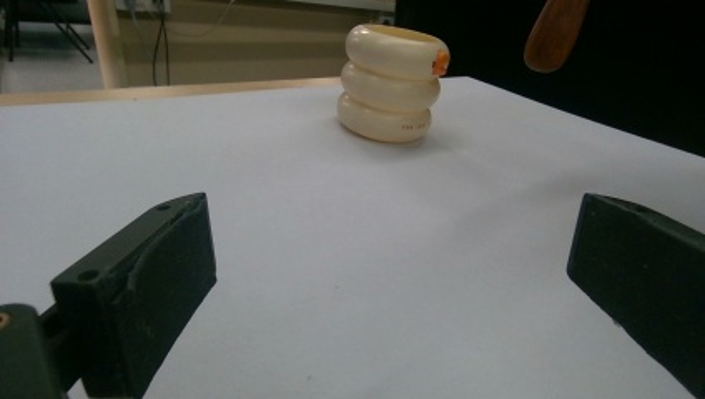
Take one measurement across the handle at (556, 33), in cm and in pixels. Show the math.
True size ≈ 2.8 cm
Opposite edges: (536, 24), (574, 41)
Apparent size = √((574 − 536)² + (41 − 24)²) = 42 px
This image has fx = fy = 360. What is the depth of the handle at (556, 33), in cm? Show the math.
Depth = focal length × true size / apparent size = 360 × 2.8 / 42 = 24.0 cm
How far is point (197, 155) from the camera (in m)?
0.292
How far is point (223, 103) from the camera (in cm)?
39.8
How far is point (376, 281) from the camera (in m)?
0.202
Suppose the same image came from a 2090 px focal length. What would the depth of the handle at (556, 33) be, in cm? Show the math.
Depth = focal length × true size / apparent size = 2090 × 2.8 / 42 = 139.3 cm
